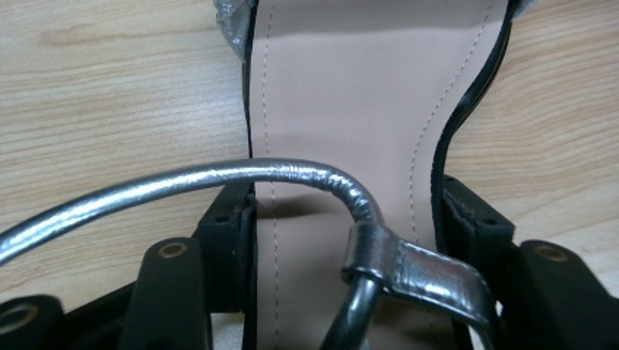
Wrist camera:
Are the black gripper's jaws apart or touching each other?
The jaws are apart, one on each side of the item between them.
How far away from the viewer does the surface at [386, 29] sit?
Approx. 0.088 meters
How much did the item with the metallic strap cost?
I can't tell its price from the photo.
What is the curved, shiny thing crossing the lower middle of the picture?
A metallic grey strap
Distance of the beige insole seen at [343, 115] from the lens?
Approx. 0.085 meters
